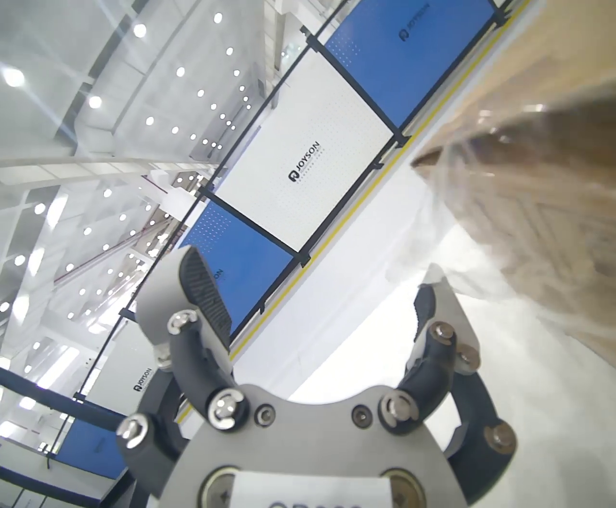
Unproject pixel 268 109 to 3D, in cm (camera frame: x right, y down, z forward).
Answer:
(-39.0, -124.2, 193.9)

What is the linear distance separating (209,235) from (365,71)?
193.5 centimetres

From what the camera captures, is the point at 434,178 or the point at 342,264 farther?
the point at 342,264

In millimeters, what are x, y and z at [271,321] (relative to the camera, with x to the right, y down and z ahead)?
(-390, 616, 2101)

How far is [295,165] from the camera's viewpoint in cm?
198.7

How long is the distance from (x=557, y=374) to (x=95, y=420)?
0.62 metres

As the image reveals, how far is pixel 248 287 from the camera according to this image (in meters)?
2.27

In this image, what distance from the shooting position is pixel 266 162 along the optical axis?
1938 millimetres

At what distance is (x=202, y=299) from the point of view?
102 mm

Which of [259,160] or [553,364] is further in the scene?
[259,160]

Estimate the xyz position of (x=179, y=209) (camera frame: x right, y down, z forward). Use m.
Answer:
(-2.853, -0.943, 4.780)

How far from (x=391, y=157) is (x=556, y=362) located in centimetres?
221.8

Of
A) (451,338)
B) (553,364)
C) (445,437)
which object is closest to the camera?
(451,338)

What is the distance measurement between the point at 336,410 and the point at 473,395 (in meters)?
0.05

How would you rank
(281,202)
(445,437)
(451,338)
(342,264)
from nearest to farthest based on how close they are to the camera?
(451,338), (445,437), (342,264), (281,202)

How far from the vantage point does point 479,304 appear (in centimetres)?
20.3

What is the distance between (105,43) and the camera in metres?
3.14

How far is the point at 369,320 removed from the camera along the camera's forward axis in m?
0.30

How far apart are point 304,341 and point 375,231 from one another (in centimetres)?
90.3

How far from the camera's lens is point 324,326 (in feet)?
4.81

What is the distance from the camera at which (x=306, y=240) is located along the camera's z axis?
223.1 centimetres

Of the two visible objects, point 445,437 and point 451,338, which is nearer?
point 451,338

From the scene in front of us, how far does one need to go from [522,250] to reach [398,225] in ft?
4.77
